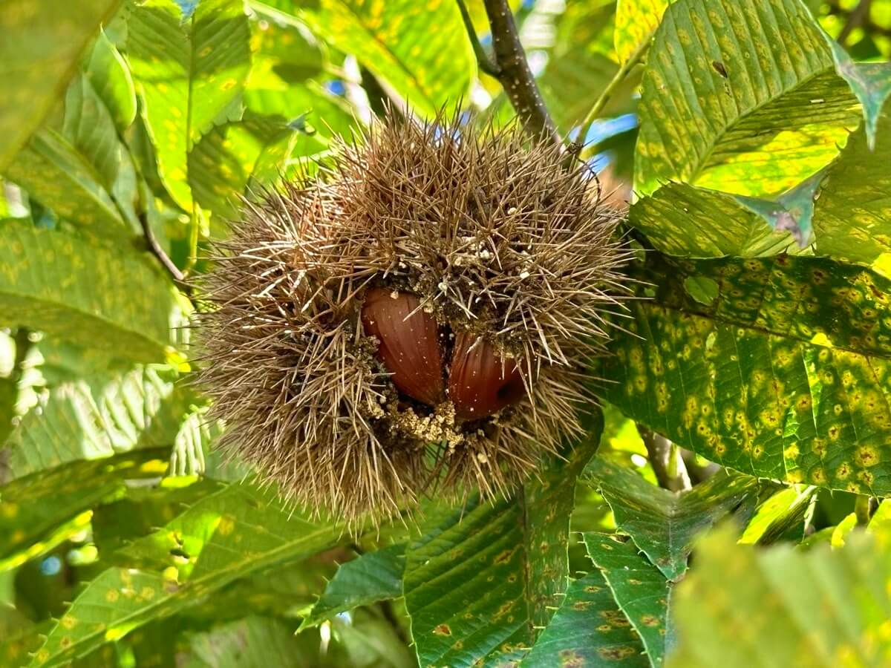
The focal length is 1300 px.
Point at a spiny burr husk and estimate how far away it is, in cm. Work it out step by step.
Location: (411, 315)
Edge pixels: (223, 440), (597, 197)
Size in pixels = √((597 - 223)² + (440 - 197)²) = 446 px
True size ≈ 8.1 cm
Distance = focal length · true size / size in pixels = 1300 · 8.1 / 446 = 23.6 cm
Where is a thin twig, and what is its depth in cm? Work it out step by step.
Location: (610, 92)
Edge pixels: (578, 142), (645, 39)
Size in pixels = √((645 - 578)² + (142 - 39)²) = 123 px
True size ≈ 2.7 cm
Distance = focal length · true size / size in pixels = 1300 · 2.7 / 123 = 28.5 cm
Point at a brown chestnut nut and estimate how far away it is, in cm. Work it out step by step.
Location: (406, 343)
Edge pixels: (378, 288), (436, 404)
Size in pixels = √((436 - 378)² + (404 - 288)²) = 130 px
True size ≈ 2.3 cm
Distance = focal length · true size / size in pixels = 1300 · 2.3 / 130 = 23.0 cm
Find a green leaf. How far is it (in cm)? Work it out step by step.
Location: (705, 224)
Edge pixels: (630, 210), (794, 240)
Size in pixels = √((794 - 630)² + (240 - 210)²) = 167 px
True size ≈ 3.0 cm
Distance = focal length · true size / size in pixels = 1300 · 3.0 / 167 = 23.4 cm
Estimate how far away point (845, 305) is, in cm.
22.2
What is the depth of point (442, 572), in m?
0.26
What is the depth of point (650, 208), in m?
0.23
